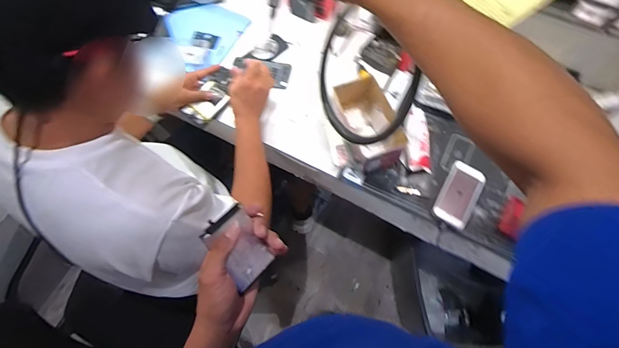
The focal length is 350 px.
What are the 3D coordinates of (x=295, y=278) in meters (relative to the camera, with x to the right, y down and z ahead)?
(-0.054, 0.418, 1.415)

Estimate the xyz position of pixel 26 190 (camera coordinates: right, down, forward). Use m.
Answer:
(-0.389, 0.022, 0.483)

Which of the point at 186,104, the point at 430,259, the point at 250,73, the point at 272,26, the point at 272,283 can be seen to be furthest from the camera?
the point at 272,283

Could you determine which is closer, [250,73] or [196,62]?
[250,73]

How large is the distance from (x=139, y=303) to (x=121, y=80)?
0.768 metres

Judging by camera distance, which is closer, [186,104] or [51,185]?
[51,185]

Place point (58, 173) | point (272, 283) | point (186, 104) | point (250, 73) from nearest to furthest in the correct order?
point (58, 173)
point (250, 73)
point (186, 104)
point (272, 283)

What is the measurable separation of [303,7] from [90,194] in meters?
0.669

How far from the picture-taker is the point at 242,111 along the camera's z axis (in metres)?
0.739

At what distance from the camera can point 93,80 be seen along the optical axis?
434 millimetres

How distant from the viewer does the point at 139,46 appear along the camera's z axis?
0.478 meters

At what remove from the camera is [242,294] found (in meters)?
0.421

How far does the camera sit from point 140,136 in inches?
31.92

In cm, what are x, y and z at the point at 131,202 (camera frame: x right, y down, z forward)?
(-24.6, 3.9, 48.5)

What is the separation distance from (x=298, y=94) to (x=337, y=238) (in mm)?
816

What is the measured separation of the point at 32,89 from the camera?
426mm

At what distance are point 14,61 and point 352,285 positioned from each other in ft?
4.008

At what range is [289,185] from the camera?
1213 mm

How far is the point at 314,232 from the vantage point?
1.514 metres

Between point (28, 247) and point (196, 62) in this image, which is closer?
point (28, 247)

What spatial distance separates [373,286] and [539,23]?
3.451ft

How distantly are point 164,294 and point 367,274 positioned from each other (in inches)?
35.90

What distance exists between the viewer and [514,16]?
0.446m
